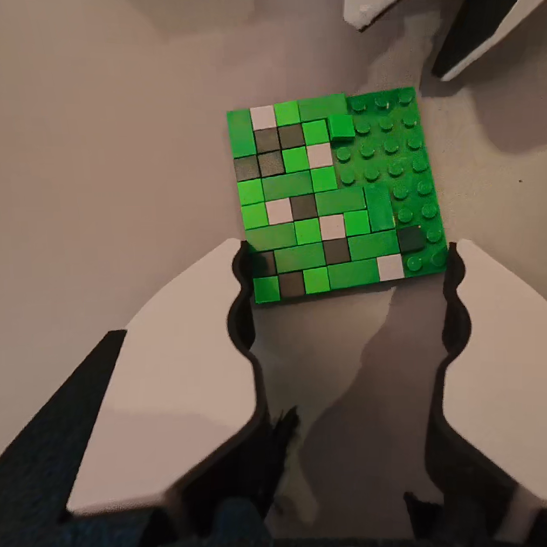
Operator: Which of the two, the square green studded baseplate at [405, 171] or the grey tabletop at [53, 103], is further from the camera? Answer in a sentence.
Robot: Comparing the square green studded baseplate at [405, 171] with the grey tabletop at [53, 103], the object at greater depth is the grey tabletop.
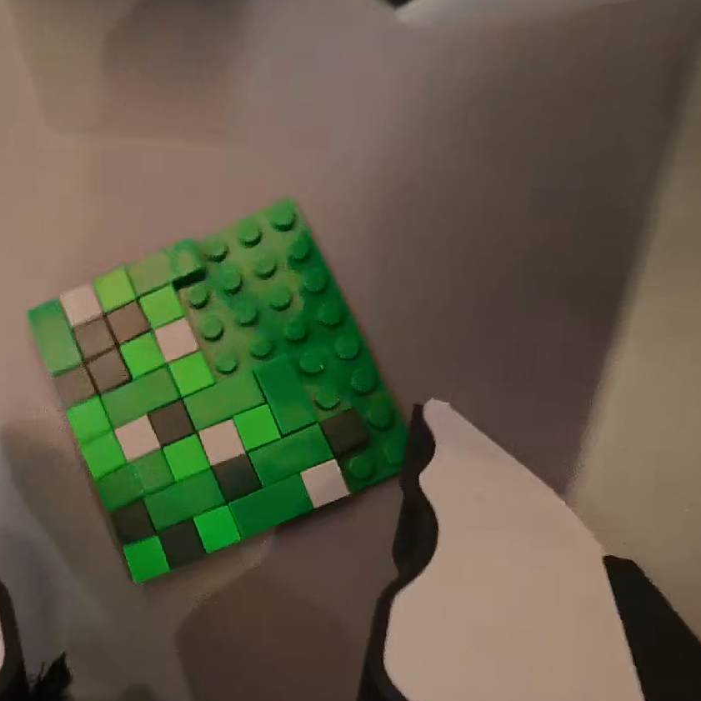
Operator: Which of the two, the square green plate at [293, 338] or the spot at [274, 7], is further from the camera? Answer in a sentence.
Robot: Comparing the square green plate at [293, 338] with the spot at [274, 7], the object at greater depth is the spot at [274, 7].
